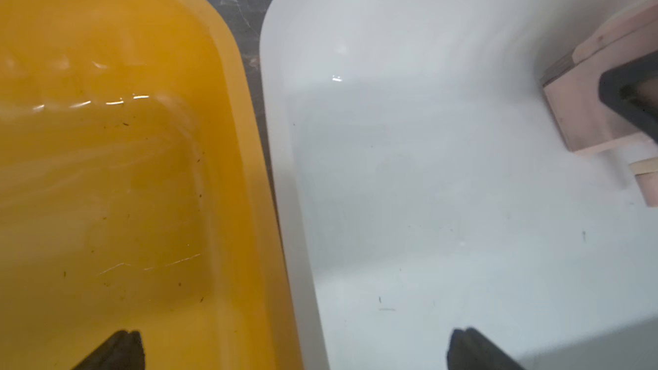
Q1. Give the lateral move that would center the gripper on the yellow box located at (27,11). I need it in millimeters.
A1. Seen from the wrist camera, the yellow box located at (27,11) is offset from the fingertips by 106 mm left.

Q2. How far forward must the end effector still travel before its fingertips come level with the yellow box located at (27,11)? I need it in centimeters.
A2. In the gripper's forward direction, the gap from the tips to the yellow box located at (27,11) measures 8.0 cm.

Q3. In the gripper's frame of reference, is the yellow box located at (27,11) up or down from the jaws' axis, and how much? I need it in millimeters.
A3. In the gripper frame, the vertical correction needed to align with the yellow box located at (27,11) is 77 mm up.

